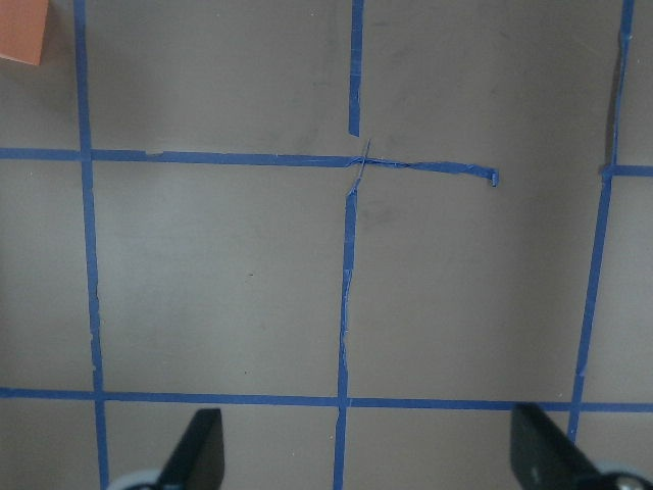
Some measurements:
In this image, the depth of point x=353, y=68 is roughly 42.0 centimetres.
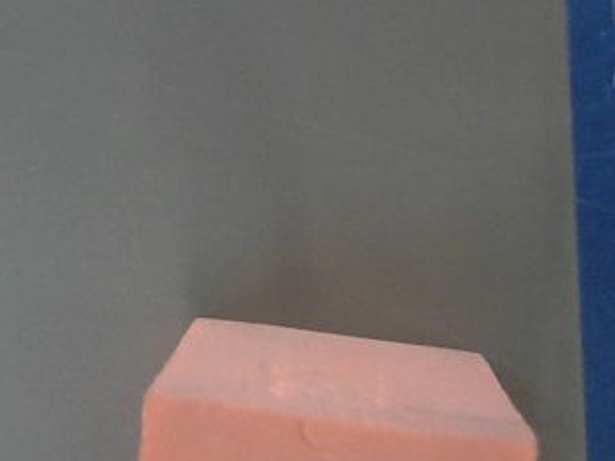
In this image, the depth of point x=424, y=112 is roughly 19.3 centimetres.
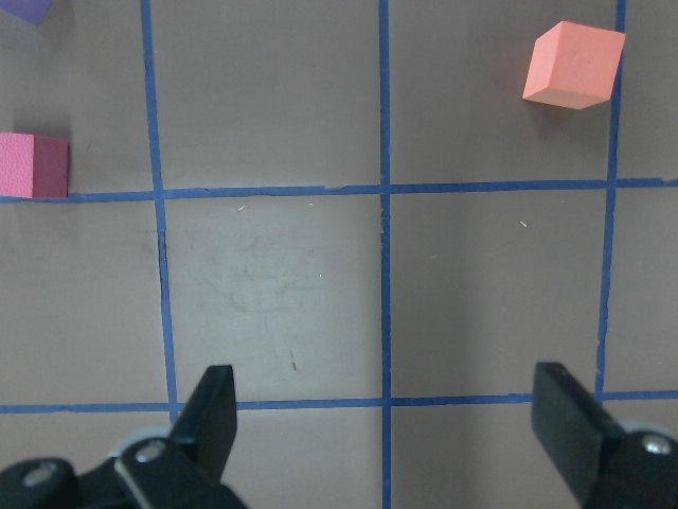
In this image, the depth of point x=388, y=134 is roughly 51.6 centimetres.
